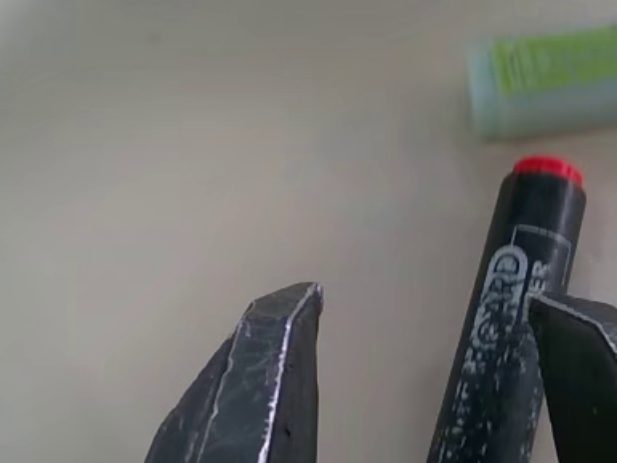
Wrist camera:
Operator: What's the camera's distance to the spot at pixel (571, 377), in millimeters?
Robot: about 79 mm
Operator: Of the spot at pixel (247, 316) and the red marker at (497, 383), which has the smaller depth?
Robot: the spot at pixel (247, 316)
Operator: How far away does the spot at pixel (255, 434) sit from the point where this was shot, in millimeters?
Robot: about 63 mm
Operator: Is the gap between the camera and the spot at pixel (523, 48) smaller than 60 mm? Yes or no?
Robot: no
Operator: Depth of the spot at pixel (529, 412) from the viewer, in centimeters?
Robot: about 11.5 cm
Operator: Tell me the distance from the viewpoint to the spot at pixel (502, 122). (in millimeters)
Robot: about 150 mm
